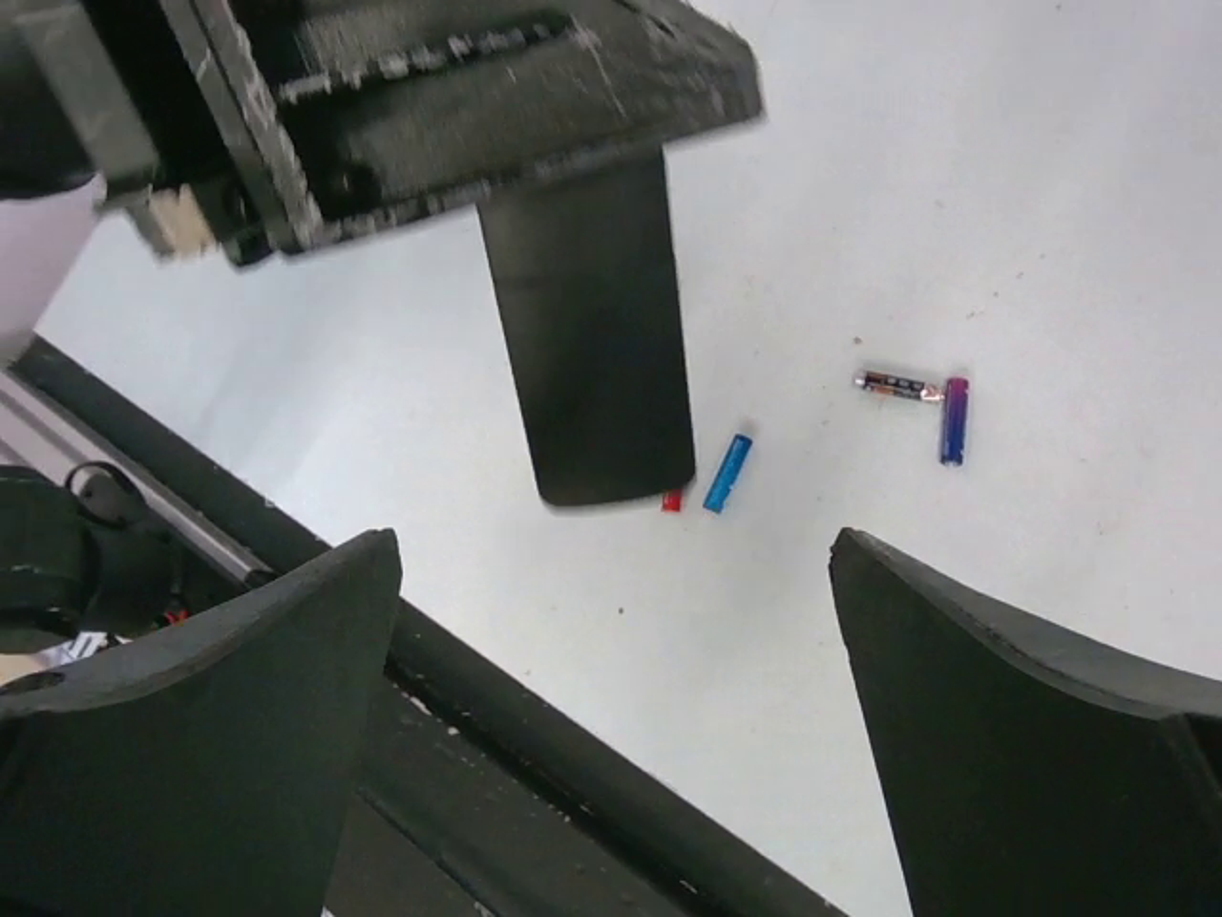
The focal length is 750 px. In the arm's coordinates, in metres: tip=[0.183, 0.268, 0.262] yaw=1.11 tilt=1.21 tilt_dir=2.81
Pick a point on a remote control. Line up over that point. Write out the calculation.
Remote control: at (589, 354)
Where the gripper would land: (776, 633)
Offset right in the image: about -0.004 m
Offset up in the image: about 0.040 m
Image right, in the arm's axes = (cos(yaw), sin(yaw)) = (cos(1.11), sin(1.11)) = (0.445, 0.896)
Image up, in the arm's axes = (-sin(yaw), cos(yaw)) = (-0.896, 0.445)
Move = offset right * image right + offset up * image up = -0.004 * (0.445, 0.896) + 0.040 * (-0.896, 0.445) = (-0.038, 0.014) m
Goal = tip + move = (0.183, 0.268) + (-0.038, 0.014) = (0.145, 0.282) m
Distance to move = sqrt((-0.038)^2 + 0.014^2) = 0.040 m
Lined up before the move (within 0.02 m)? 0.040 >= 0.02, so no
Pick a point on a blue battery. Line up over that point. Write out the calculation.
Blue battery: at (726, 472)
Where the gripper would land: (776, 633)
Offset right in the image: about -0.019 m
Offset up in the image: about 0.081 m
Image right, in the arm's axes = (cos(yaw), sin(yaw)) = (cos(1.11), sin(1.11)) = (0.445, 0.896)
Image up, in the arm's axes = (-sin(yaw), cos(yaw)) = (-0.896, 0.445)
Move = offset right * image right + offset up * image up = -0.019 * (0.445, 0.896) + 0.081 * (-0.896, 0.445) = (-0.081, 0.019) m
Goal = tip + move = (0.183, 0.268) + (-0.081, 0.019) = (0.102, 0.287) m
Distance to move = sqrt((-0.081)^2 + 0.019^2) = 0.083 m
Lined up before the move (within 0.02 m)? 0.083 >= 0.02, so no
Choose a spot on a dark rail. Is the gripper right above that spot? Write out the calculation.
Dark rail: at (440, 698)
Where the gripper would land: (776, 633)
Offset right in the image: about -0.195 m
Offset up in the image: about -0.031 m
Image right, in the arm's axes = (cos(yaw), sin(yaw)) = (cos(1.11), sin(1.11)) = (0.445, 0.896)
Image up, in the arm's axes = (-sin(yaw), cos(yaw)) = (-0.896, 0.445)
Move = offset right * image right + offset up * image up = -0.195 * (0.445, 0.896) + (-0.031) * (-0.896, 0.445) = (-0.059, -0.189) m
Goal = tip + move = (0.183, 0.268) + (-0.059, -0.189) = (0.124, 0.079) m
Distance to move = sqrt((-0.059)^2 + (-0.189)^2) = 0.198 m
Lined up (within 0.02 m)? 0.198 >= 0.02, so no
